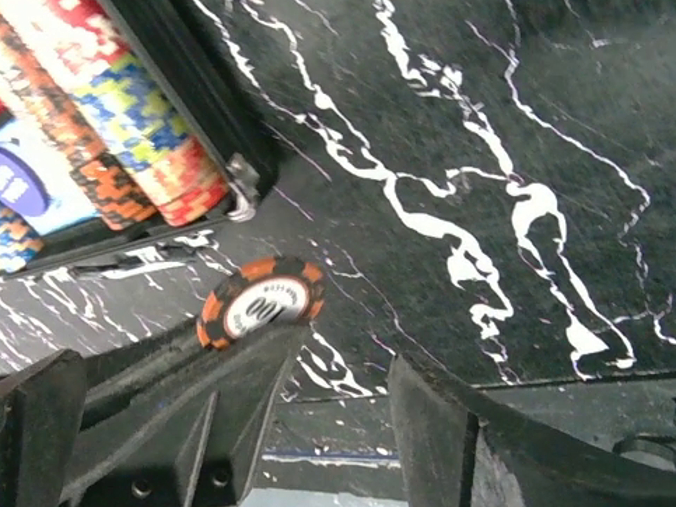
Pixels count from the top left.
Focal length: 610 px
Range to the orange-and-black striped poker chip seen at (261, 303), in m? Reply in plain English.
Answer: The orange-and-black striped poker chip seen at (261, 303) lies at roughly 0.178 m from the camera.
Estimate how far from the lens the spot at (325, 3) is. [m] Reply in plain English.
Answer: In camera coordinates, the spot at (325, 3) has a depth of 0.222 m.
For this image, is the camera closer to the spot at (242, 290) or not, when compared with the spot at (364, 292)?
Answer: yes
Please tell me the depth of the spot at (477, 175) as seen from the camera. [m] Reply in plain English.
Answer: Measured from the camera, the spot at (477, 175) is 0.245 m away.
I'm trying to tell which is farther from the camera, the spot at (212, 53) or the spot at (623, 408). Reply in plain English.
Answer: Of the two, the spot at (212, 53) and the spot at (623, 408), the farther is the spot at (623, 408).
What distance is the spot at (121, 306) from the camera at, in m? Reply in plain English.
Answer: Seen from the camera, the spot at (121, 306) lies at a depth of 0.454 m.
Find the real distance, not the image one, between the spot at (477, 175) and the orange-and-black striped poker chip seen at (261, 303). [m] Reply in plain English.
Answer: The orange-and-black striped poker chip seen at (261, 303) lies at a distance from the spot at (477, 175) of about 0.111 m.
